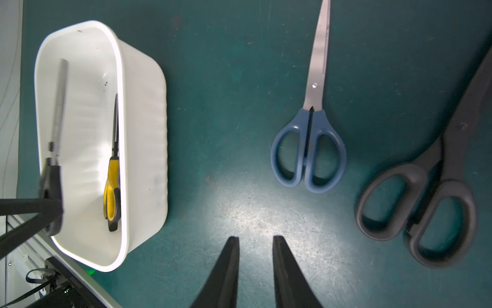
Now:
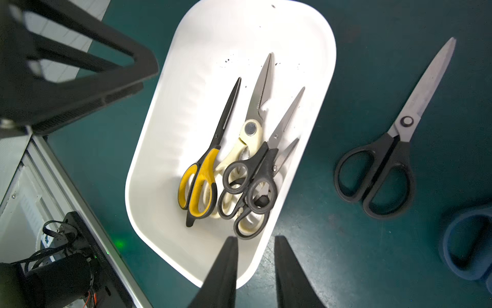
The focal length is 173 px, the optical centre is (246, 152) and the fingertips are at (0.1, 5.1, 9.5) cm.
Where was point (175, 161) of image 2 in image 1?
[95, 183]
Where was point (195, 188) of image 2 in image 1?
[109, 198]
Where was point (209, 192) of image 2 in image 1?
[114, 196]
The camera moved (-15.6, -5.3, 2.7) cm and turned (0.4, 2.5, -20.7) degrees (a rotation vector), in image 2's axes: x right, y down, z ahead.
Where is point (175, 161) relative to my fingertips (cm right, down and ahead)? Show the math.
Same point in image 1: (95, 183)
Lens distortion: small
Without the rotation = (95, 183) rotated by (-0.4, -2.5, 20.7) degrees = (80, 126)
Shift in x = 80 - 175 = -95 px
Pixels from centre = 80 - 246 = -166 px
Depth = (focal length * move right - pixels from centre * move ahead) / shift = (173 * (-15.6) - (-166) * 2.7) / (-95) = (-2698.8 - (-448.2)) / (-95) = -2250.6 / (-95) = 23.7 cm
Right of the camera = (x - centre x) * depth / focal length = (175 - 246) * 23.7 / 173 = -9.7 cm
Down from the camera = (y - centre y) * depth / focal length = (161 - 152) * 23.7 / 173 = 1.2 cm
From the fingertips = (right, down, depth) - fingertips = (-9.7, 1.2, 23.7) - (0.1, 5.1, 9.5) = (-9.8, -3.9, 14.2) cm
Would closing now pinch that exact spot? no
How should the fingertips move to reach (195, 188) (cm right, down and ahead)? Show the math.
Same point in image 1: (109, 198)
Lens distortion: small
Without the rotation = (109, 198) rotated by (-0.4, -2.5, 20.7) degrees = (88, 146)
Shift in x = 88 - 195 = -107 px
Pixels from centre = 88 - 246 = -158 px
Depth = (focal length * move right - pixels from centre * move ahead) / shift = (173 * (-15.6) - (-158) * 2.7) / (-107) = (-2698.8 - (-426.6)) / (-107) = -2272.2 / (-107) = 21.2 cm
Right of the camera: about -6.2 cm
Down from the camera: about 4.1 cm
From the fingertips = (right, down, depth) - fingertips = (-6.2, 4.1, 21.2) - (0.1, 5.1, 9.5) = (-6.3, -1.0, 11.7) cm
Would closing now pinch that exact spot? no
